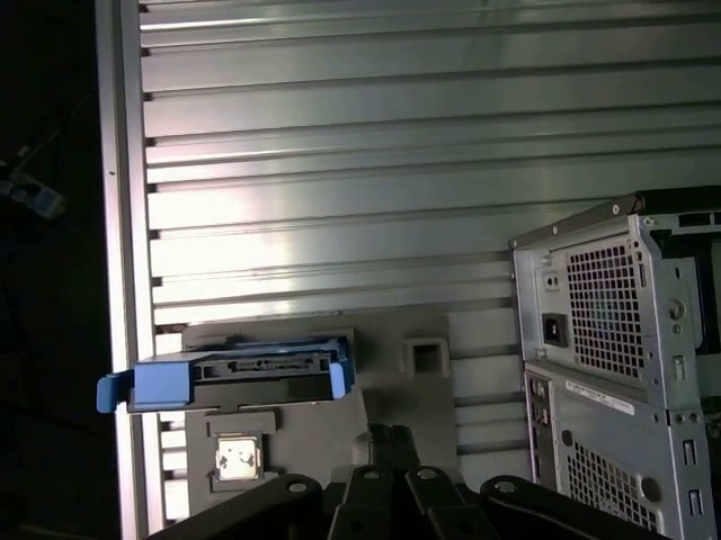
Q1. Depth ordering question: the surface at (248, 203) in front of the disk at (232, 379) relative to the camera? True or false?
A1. False

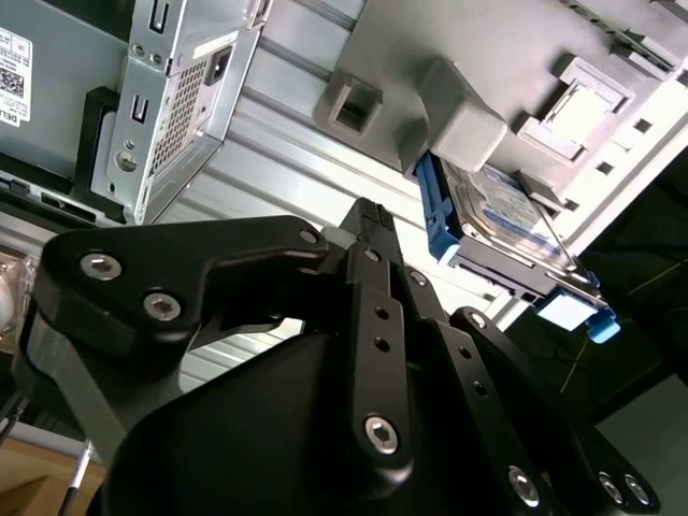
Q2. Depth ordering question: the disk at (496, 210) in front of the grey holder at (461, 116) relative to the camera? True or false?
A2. False

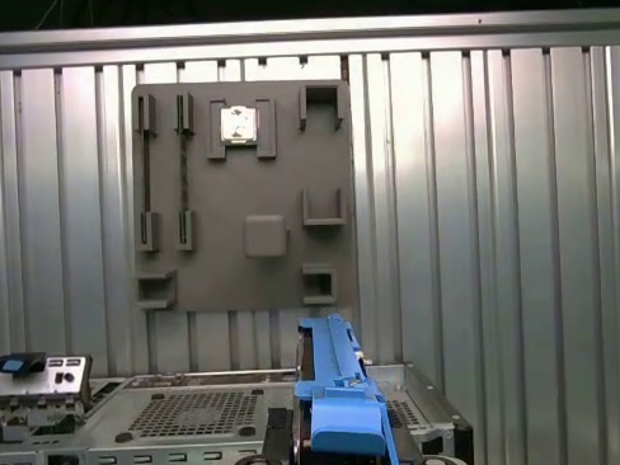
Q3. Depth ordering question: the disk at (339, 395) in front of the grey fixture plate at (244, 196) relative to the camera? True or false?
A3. True

